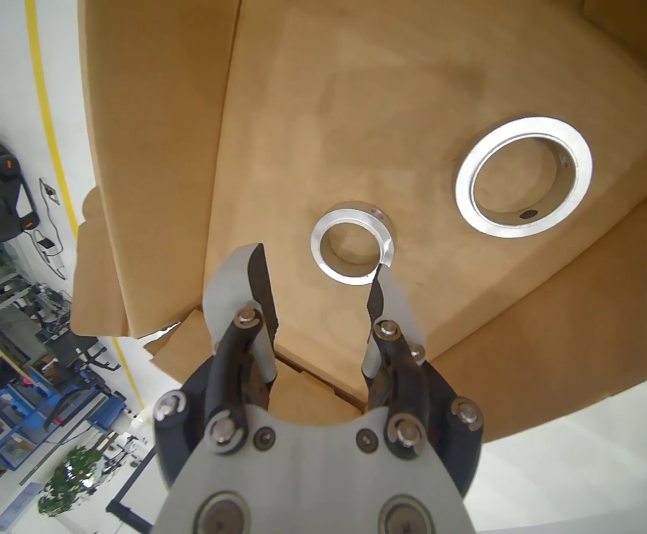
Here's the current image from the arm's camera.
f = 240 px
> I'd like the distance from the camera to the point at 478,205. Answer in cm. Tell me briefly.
10.8cm.
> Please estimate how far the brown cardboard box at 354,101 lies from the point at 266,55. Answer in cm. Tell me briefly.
My estimate is 5.0cm.
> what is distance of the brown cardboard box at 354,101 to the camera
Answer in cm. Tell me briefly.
11.1cm.
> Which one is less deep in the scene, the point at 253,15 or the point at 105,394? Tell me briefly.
That would be the point at 253,15.
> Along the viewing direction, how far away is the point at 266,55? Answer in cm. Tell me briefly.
Depth: 11.4cm.
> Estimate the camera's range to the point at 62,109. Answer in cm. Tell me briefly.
Depth: 106.1cm.
